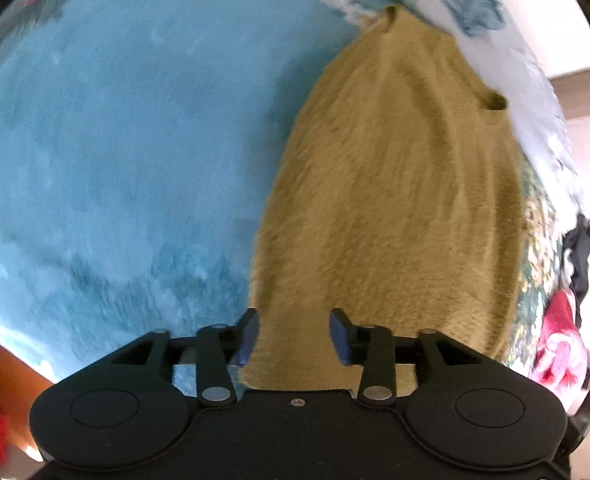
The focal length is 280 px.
Prompt: Tell me how far into the scene the point at [320, 87] sits, measured from the camera.
Response: That's 7.8 inches.

Prompt: What's farther from the viewpoint: the point at [257, 166] or the point at [140, 320]?
Response: Looks like the point at [257, 166].

Prompt: Please identify which of the point at [127, 208] and the point at [240, 197] is nearest the camera.
Response: It looks like the point at [127, 208] is nearer.

Prompt: Please report the distance between the lens and the point at [370, 379].
Response: Maybe 2.6 inches.

Prompt: From the camera, how far is the point at [506, 116]?
Response: Approximately 13.8 inches.

Prompt: Measure the straight-line distance from the point at [370, 379] to the point at [506, 116].
Response: About 20.9 inches apart.

